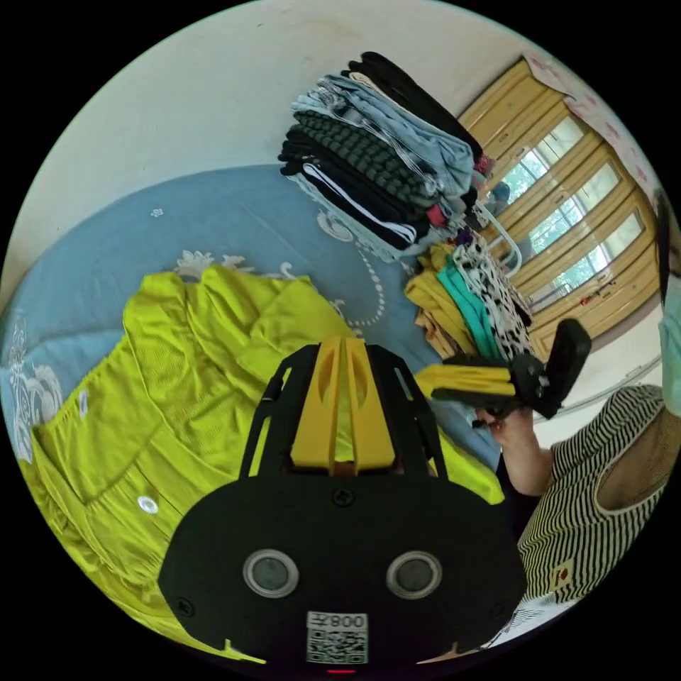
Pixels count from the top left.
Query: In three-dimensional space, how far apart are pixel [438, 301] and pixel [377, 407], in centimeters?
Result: 30.7
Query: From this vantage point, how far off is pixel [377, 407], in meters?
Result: 0.079
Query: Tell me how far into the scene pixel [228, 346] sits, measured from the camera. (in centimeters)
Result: 19.4
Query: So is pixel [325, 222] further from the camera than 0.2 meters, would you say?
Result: Yes.
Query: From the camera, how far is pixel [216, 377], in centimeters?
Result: 17.5
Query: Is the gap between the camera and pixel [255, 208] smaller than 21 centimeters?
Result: No.
